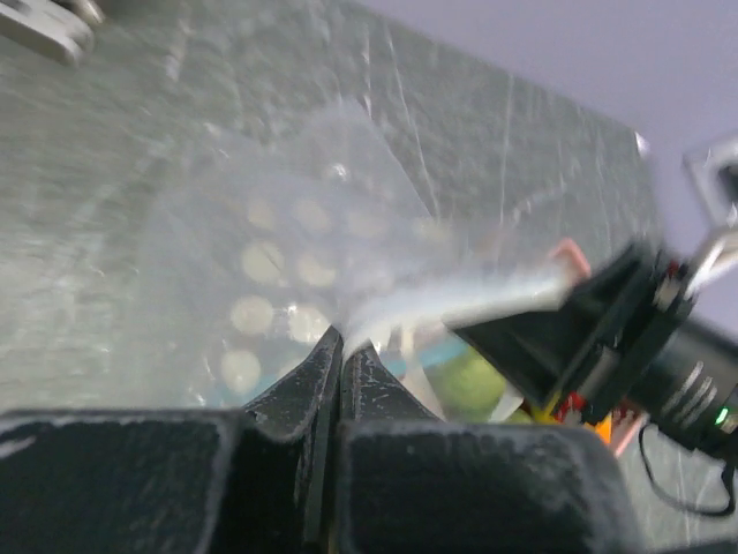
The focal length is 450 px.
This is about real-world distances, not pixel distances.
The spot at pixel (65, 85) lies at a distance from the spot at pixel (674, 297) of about 19.2 inches.
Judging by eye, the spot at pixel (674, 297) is 8.2 inches from the camera.
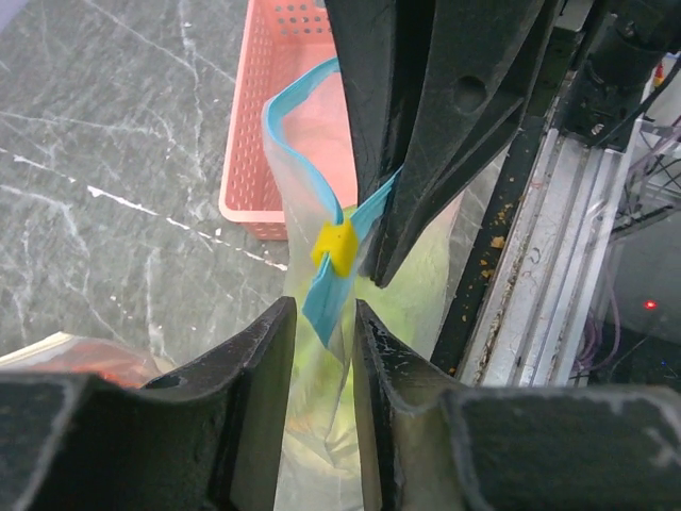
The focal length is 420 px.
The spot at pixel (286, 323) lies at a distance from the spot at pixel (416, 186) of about 2.2 inches.
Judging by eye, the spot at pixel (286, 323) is 4.9 inches from the camera.
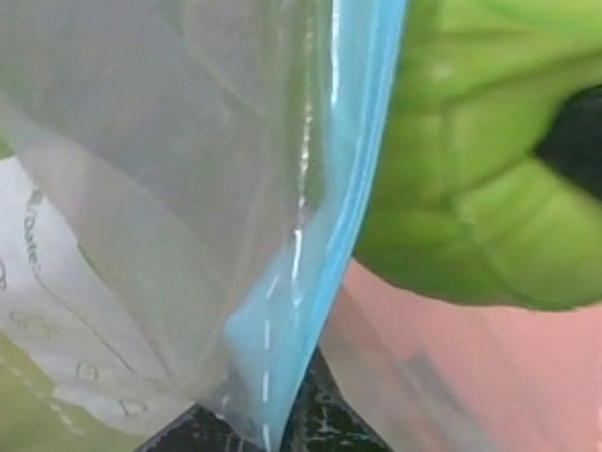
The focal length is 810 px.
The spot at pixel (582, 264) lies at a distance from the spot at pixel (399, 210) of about 1.3 inches.
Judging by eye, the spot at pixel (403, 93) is 4.6 inches from the camera.
